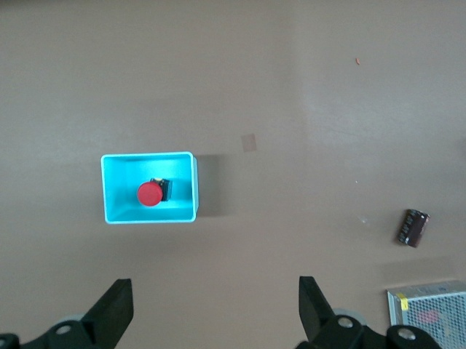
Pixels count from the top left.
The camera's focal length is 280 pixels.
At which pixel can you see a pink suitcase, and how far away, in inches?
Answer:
Not in view.
Find the cyan box and give the pixel.
Answer:
(113, 190)
